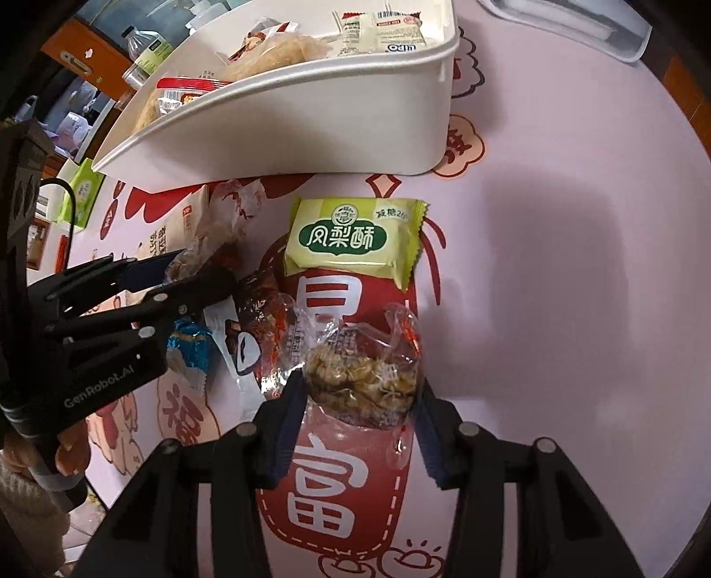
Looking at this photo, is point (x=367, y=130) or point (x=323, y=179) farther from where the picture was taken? point (x=323, y=179)
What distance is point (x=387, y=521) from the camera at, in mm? 118
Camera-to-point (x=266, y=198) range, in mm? 170
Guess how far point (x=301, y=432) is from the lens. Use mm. 139
